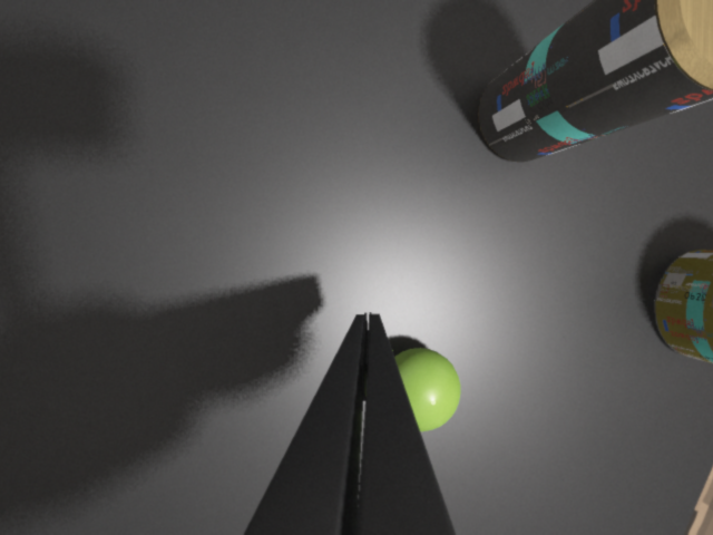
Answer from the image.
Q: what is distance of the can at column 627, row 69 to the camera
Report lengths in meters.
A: 0.142 m or so.
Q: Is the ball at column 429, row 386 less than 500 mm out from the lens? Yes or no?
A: Yes.
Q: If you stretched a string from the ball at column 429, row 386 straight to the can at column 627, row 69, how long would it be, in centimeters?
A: ~15.5 cm
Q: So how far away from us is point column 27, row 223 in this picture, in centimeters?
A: It's roughly 22.0 cm from the lens.
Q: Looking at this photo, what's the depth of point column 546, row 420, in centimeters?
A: Maybe 27.0 cm.
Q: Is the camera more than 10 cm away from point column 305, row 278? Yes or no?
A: Yes.
